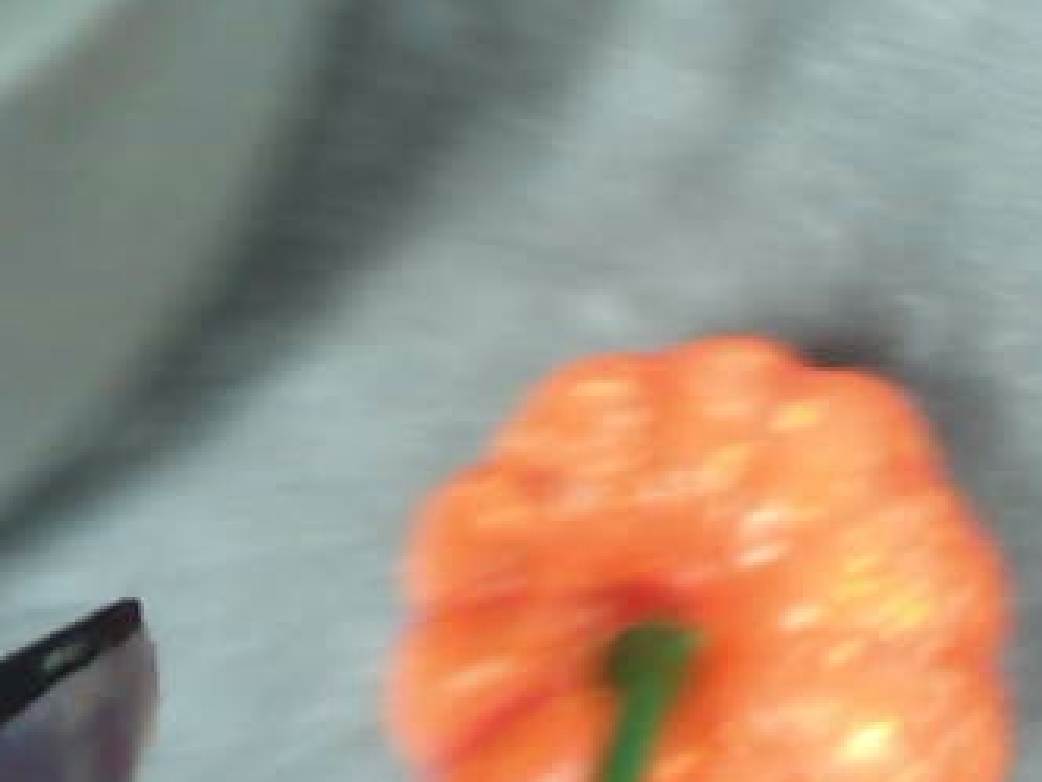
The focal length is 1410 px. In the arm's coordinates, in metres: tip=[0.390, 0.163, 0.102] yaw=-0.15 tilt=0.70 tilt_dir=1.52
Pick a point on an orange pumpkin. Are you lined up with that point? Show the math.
Orange pumpkin: pixel (701, 708)
Spot straight below the gripper: (672, 680)
Gap right in the image: about 0.003 m
Gap up in the image: about -0.003 m
Image right, in the arm's axes = (cos(yaw), sin(yaw)) = (cos(-0.15), sin(-0.15)) = (0.989, -0.149)
Image up, in the arm's axes = (-sin(yaw), cos(yaw)) = (0.149, 0.989)
Move = gap right * image right + gap up * image up = 0.003 * (0.989, -0.149) + (-0.003) * (0.149, 0.989) = (0.003, -0.003) m
New position = tip + move = (0.390, 0.163) + (0.003, -0.003) = (0.393, 0.160) m
Length of the move = sqrt(0.003^2 + (-0.003)^2) = 0.004 m
Lined up (within 0.02 m)? 0.004 < 0.02, so yes
